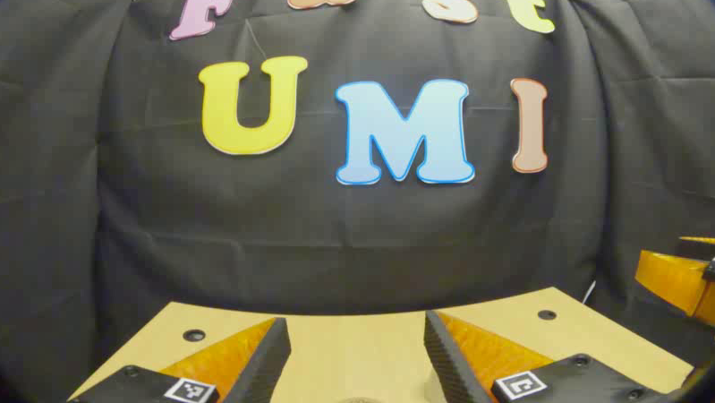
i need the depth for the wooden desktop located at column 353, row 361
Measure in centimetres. 49.3 centimetres
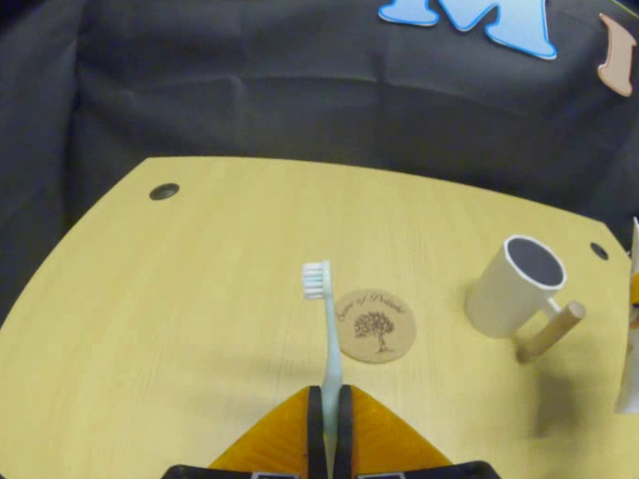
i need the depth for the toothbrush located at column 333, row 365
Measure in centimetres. 14.1 centimetres
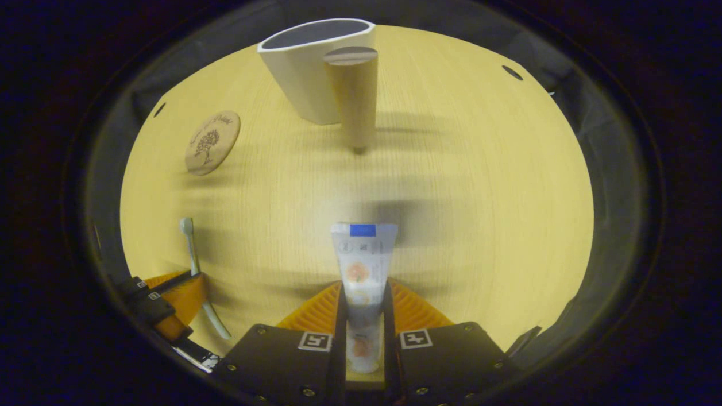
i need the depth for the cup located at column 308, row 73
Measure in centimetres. 8.4 centimetres
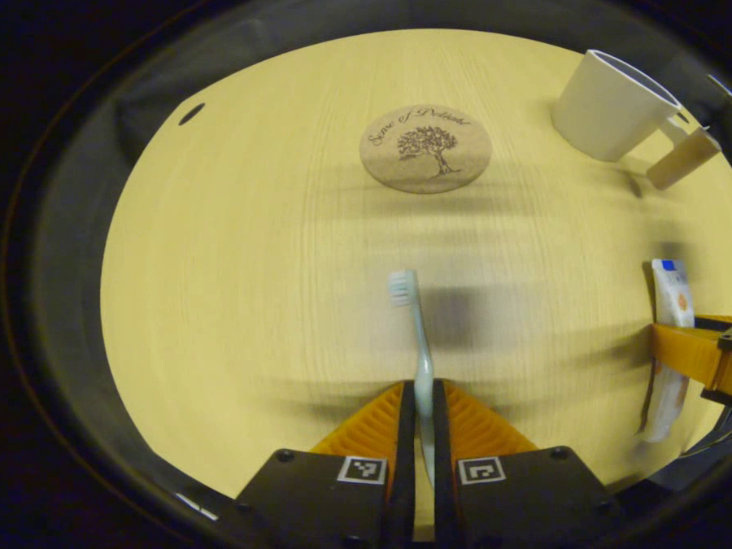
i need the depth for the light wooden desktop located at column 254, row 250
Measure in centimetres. 19.0 centimetres
